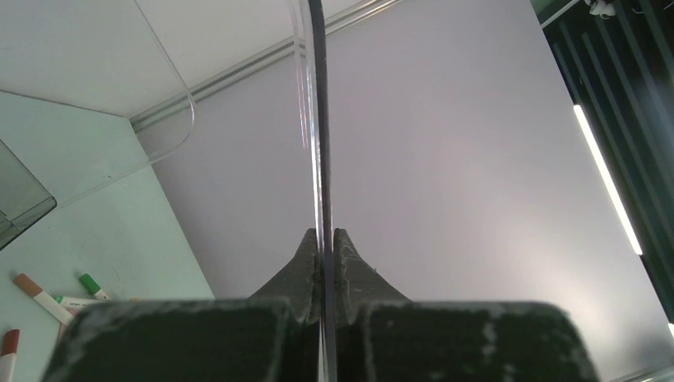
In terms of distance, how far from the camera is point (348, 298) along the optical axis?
0.075 m

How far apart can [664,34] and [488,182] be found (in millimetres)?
1430

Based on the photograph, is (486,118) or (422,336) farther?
(486,118)

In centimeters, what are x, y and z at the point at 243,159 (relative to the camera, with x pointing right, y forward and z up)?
(-22.3, 84.0, 7.5)

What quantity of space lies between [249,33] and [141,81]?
22.7 cm

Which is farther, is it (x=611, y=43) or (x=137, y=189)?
(x=611, y=43)

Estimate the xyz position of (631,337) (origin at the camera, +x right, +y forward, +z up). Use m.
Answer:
(0.686, 0.819, -0.342)

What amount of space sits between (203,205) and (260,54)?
378 mm

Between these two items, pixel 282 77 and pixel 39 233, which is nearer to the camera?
pixel 39 233

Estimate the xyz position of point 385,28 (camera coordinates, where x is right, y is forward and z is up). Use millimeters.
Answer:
(110, 800, 368)

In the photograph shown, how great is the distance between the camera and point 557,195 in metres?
0.806

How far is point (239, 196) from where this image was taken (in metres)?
0.847

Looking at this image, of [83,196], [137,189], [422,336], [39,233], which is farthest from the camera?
[137,189]

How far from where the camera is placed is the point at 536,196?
808 millimetres

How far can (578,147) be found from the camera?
0.796 m

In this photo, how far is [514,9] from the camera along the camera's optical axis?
784 millimetres

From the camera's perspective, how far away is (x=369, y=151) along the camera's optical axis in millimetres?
822

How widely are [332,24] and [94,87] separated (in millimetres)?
495

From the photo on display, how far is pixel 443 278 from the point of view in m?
0.833

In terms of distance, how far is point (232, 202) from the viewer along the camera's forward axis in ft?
2.786

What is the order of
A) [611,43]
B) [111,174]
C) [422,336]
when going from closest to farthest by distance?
1. [422,336]
2. [111,174]
3. [611,43]

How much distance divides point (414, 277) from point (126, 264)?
59.9cm

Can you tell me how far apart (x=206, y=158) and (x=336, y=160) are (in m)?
0.312
